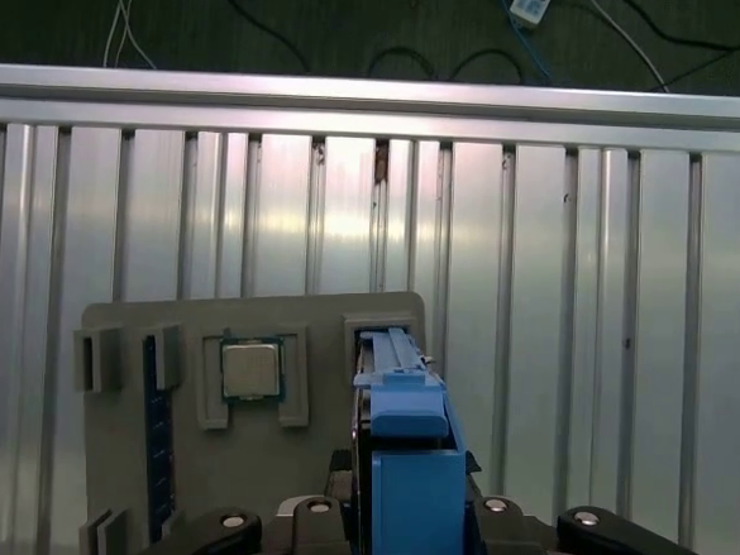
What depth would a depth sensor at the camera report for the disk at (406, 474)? Approx. 11.4 cm.
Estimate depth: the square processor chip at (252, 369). Approx. 28.8 cm.
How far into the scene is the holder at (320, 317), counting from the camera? Approx. 30.2 cm.
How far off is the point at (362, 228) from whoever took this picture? Approx. 31.4 cm.
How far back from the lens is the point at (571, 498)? Approx. 31.1 cm.
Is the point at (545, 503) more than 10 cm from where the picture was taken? Yes.
